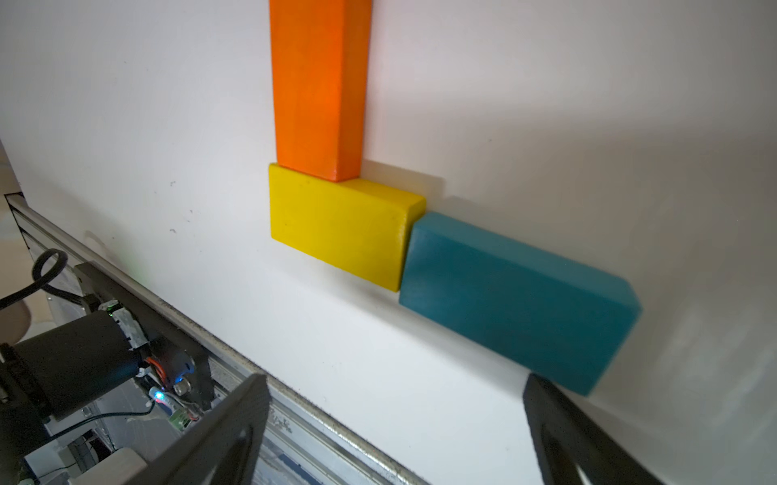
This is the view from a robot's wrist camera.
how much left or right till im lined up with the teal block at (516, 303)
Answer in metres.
Laterally, the teal block at (516, 303) lies away from the gripper tips by 0.035 m to the right.
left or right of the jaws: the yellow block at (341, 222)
Horizontally, the yellow block at (341, 222) is offset from the gripper to the left.
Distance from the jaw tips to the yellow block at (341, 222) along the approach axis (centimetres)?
Looking down the gripper's axis, the fingertips are behind the yellow block at (341, 222) by 2.5 cm.
